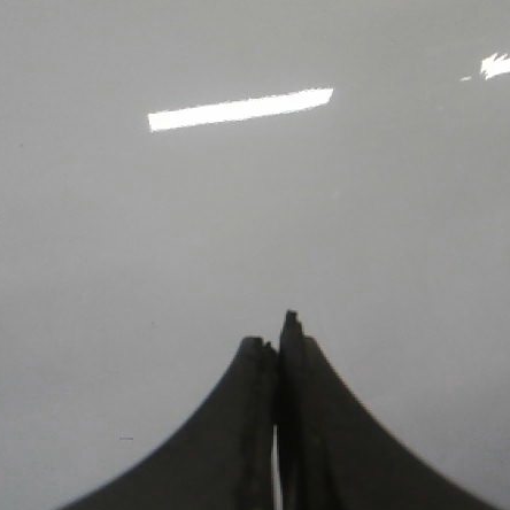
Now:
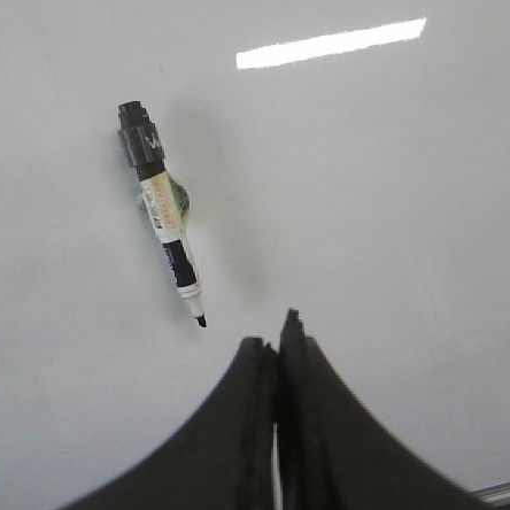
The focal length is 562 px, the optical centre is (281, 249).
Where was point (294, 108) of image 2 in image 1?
[207, 170]
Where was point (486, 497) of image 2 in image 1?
out of view
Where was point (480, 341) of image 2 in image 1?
hidden
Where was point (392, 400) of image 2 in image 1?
hidden
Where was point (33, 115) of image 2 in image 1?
out of view
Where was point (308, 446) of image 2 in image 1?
on the gripper
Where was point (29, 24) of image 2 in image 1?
out of view
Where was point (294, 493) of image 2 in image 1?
on the gripper
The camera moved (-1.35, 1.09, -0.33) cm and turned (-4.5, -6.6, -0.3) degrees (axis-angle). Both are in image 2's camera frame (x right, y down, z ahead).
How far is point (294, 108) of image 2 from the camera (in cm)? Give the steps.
Match in image 1: (207, 170)
Lens distortion: small
Without the rotation = (207, 170) rotated by (4.5, 6.6, 0.3) degrees = (272, 125)
Shift in x = 272 - 294 = -22 px
Pixels from centre = 272 - 281 = -9 px
Depth = (focal length * move right - pixels from centre * move ahead) / shift = (562 * (-1.35) - (-9) * (-0.33)) / (-22) = (-758.7 - 2.97) / (-22) = -761.67 / (-22) = 34.6 cm
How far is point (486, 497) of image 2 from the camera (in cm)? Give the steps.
Match in image 1: out of view, so can't triangulate
Depth ~ 43.2 cm
